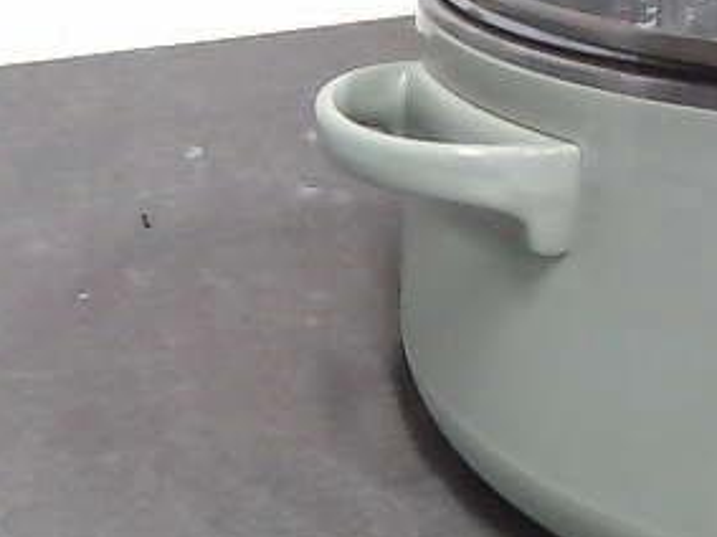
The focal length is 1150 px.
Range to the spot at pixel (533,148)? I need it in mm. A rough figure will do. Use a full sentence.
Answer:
The spot at pixel (533,148) has a depth from the camera of 247 millimetres.
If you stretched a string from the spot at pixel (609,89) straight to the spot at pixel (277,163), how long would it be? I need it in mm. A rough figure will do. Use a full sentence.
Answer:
The spot at pixel (609,89) and the spot at pixel (277,163) are 347 millimetres apart.
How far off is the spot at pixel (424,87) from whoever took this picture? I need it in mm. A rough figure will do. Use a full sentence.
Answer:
The photo places the spot at pixel (424,87) at a depth of 283 millimetres.
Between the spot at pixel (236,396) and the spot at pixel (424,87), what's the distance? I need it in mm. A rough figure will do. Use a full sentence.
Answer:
A string stretched from the spot at pixel (236,396) to the spot at pixel (424,87) would measure 145 millimetres.
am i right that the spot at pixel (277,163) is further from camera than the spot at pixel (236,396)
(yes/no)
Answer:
Yes.
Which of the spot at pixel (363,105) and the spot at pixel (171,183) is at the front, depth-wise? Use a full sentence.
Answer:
Of the spot at pixel (363,105) and the spot at pixel (171,183), the camera is closer to the spot at pixel (363,105).
